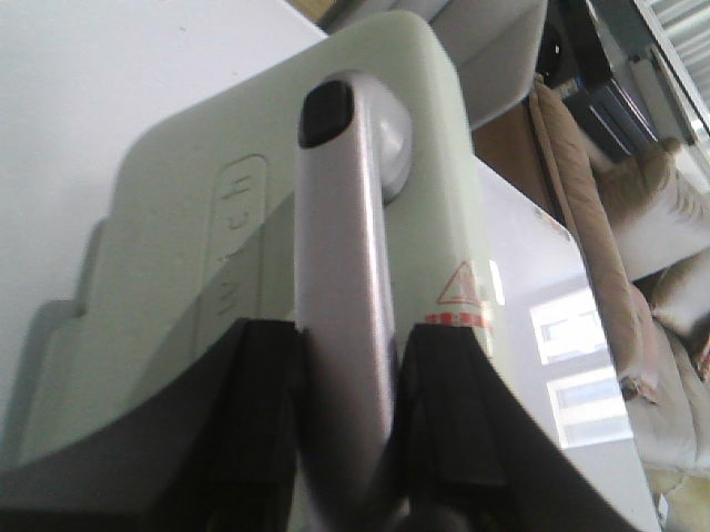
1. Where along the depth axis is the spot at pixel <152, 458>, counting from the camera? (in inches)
3 inches from the camera.
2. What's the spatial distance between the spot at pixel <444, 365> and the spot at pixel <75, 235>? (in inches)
I'd say 12 inches.
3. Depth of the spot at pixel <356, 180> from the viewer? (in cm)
Approximately 12 centimetres.
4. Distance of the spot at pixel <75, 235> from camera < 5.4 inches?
no
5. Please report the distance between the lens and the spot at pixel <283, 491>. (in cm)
The spot at pixel <283, 491> sits about 8 centimetres away.
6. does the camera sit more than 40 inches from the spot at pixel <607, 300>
yes
